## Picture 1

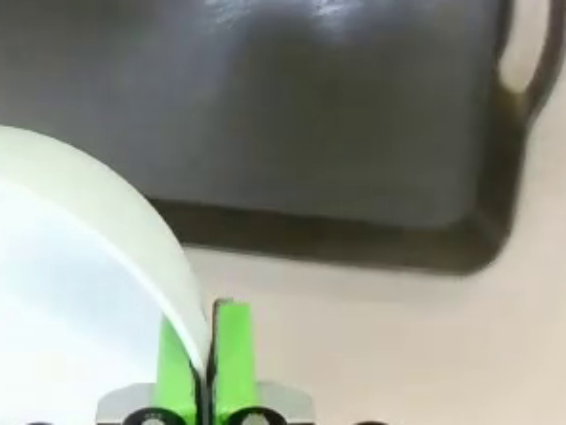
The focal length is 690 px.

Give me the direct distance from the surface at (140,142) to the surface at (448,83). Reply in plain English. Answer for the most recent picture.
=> It comes to 7.0 inches.
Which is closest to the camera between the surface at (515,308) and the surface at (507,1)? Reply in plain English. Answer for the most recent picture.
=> It's the surface at (507,1).
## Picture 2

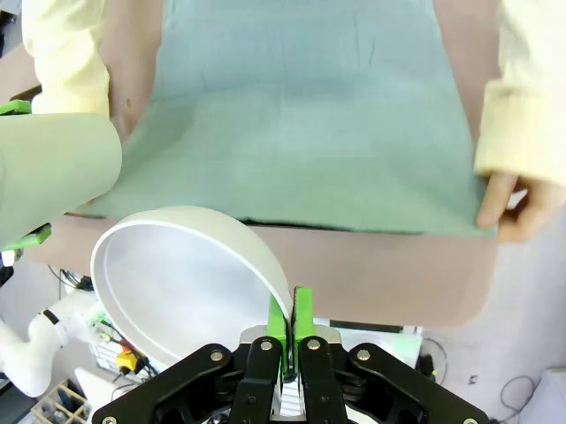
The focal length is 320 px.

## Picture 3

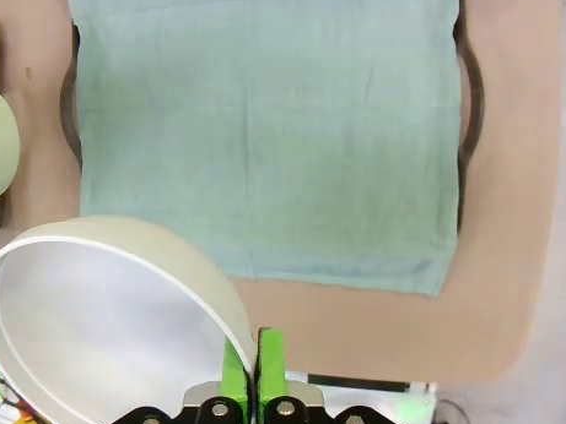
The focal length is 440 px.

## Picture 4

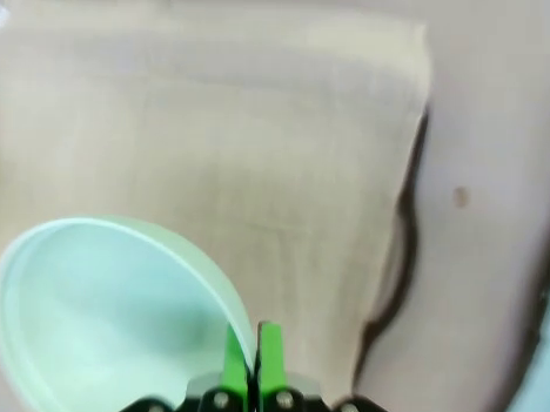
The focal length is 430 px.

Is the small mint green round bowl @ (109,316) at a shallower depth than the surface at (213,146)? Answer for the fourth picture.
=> yes
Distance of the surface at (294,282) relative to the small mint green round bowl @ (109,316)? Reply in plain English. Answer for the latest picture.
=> About 7.1 inches.
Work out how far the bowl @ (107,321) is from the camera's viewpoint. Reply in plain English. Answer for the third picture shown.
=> Roughly 6.5 inches.
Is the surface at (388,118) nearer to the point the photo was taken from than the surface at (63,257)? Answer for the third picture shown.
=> no
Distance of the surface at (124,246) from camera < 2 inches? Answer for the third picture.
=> no
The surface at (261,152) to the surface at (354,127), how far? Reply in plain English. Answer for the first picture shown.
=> Close to 2.1 inches.
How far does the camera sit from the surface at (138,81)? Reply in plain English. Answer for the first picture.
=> Roughly 15.1 inches from the viewpoint.
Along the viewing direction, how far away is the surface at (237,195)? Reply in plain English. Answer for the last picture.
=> That's 12.7 inches.
